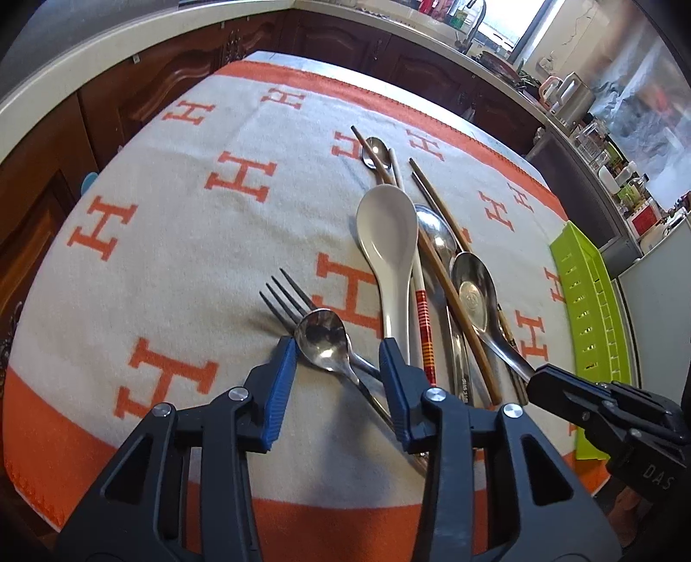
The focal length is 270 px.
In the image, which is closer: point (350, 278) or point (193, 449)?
point (193, 449)

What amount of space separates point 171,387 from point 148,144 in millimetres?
192

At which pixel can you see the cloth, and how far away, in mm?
[181, 241], 134 mm

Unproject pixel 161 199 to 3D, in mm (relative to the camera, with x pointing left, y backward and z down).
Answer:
(117, -142, -48)

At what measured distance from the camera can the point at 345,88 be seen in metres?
0.31

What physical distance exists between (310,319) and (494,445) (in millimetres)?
97

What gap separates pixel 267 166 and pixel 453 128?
0.33 meters

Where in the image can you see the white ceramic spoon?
(388, 241)

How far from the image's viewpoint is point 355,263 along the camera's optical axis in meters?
0.16

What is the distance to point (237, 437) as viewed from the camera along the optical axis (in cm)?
6.1

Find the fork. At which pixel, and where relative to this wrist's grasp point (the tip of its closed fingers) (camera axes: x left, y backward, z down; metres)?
(284, 294), offset (0.028, -0.008, -0.023)

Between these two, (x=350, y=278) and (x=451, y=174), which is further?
(x=451, y=174)

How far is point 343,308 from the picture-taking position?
0.15m

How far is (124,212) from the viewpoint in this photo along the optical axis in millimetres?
129

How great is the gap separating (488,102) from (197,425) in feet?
3.77

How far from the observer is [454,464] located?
4.8 cm

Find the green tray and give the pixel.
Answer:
[592,311]

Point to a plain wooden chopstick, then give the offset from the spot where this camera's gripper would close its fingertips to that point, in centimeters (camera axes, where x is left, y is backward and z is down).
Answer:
(454,298), offset (-7.2, -2.5, -1.8)

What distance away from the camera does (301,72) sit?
301 millimetres

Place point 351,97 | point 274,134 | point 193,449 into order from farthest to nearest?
point 351,97, point 274,134, point 193,449

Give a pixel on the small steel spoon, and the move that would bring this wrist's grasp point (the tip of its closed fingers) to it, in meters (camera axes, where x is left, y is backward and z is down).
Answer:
(323, 340), offset (0.007, 0.005, -0.002)

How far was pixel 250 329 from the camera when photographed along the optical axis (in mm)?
124

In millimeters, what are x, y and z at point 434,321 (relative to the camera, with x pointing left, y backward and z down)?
(-61, -159, 31)
